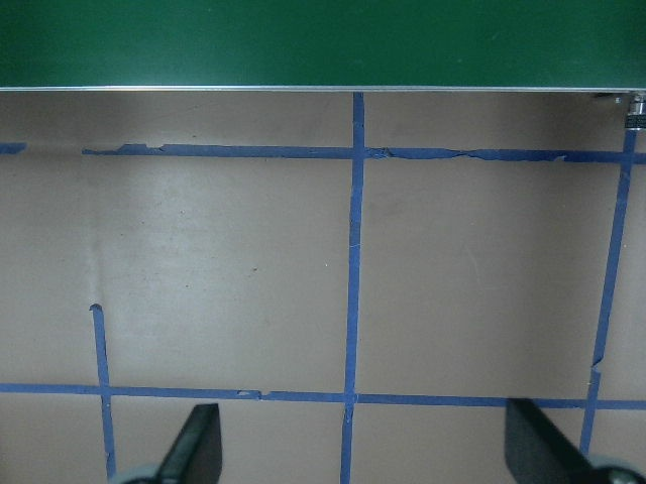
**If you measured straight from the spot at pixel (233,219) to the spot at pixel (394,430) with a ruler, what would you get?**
27 cm

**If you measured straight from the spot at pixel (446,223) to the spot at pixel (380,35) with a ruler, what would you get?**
18 cm

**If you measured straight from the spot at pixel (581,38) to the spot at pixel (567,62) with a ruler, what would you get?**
2 cm

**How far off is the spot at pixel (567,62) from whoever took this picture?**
Roughly 33 cm.

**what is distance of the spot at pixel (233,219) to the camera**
The spot at pixel (233,219) sits about 44 cm away.

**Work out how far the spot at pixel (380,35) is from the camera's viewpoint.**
The depth is 34 cm.

